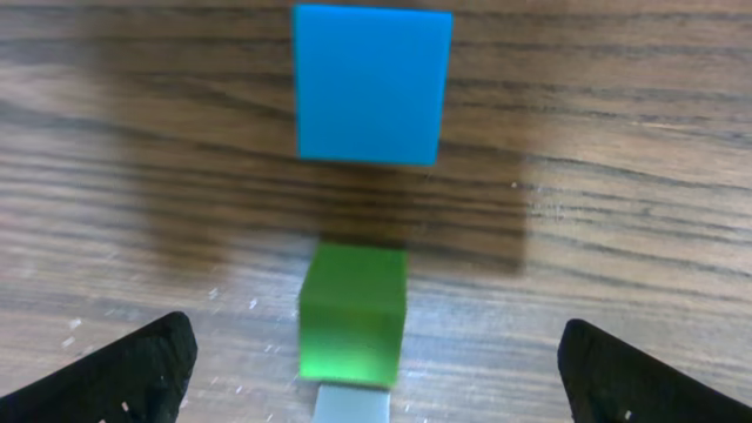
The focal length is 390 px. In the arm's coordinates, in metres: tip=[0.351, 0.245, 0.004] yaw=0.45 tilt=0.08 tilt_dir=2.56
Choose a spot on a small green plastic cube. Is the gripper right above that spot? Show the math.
Small green plastic cube: at (354, 310)
Going straight down, the gripper lands at: (375, 333)
Error right in the image: about -0.005 m
Error up in the image: about 0.011 m
Image right, in the arm's axes = (cos(yaw), sin(yaw)) = (cos(0.45), sin(0.45)) = (0.900, 0.435)
Image up, in the arm's axes = (-sin(yaw), cos(yaw)) = (-0.435, 0.900)
Move = error right * image right + error up * image up = -0.005 * (0.900, 0.435) + 0.011 * (-0.435, 0.900) = (-0.009, 0.008) m
Target = tip + move = (0.351, 0.245) + (-0.009, 0.008) = (0.342, 0.253) m
Distance to move = sqrt((-0.009)^2 + 0.008^2) = 0.012 m
Lined up (within 0.02 m)? 0.012 < 0.02, so yes
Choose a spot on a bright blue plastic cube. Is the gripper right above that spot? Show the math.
Bright blue plastic cube: at (373, 85)
Going straight down, the gripper lands at: (375, 333)
Error right in the image: about -0.001 m
Error up in the image: about 0.062 m
Image right, in the arm's axes = (cos(yaw), sin(yaw)) = (cos(0.45), sin(0.45)) = (0.900, 0.435)
Image up, in the arm's axes = (-sin(yaw), cos(yaw)) = (-0.435, 0.900)
Move = error right * image right + error up * image up = -0.001 * (0.900, 0.435) + 0.062 * (-0.435, 0.900) = (-0.028, 0.055) m
Target = tip + move = (0.351, 0.245) + (-0.028, 0.055) = (0.323, 0.300) m
Distance to move = sqrt((-0.028)^2 + 0.055^2) = 0.062 m
Lined up (within 0.02 m)? 0.062 >= 0.02, so no
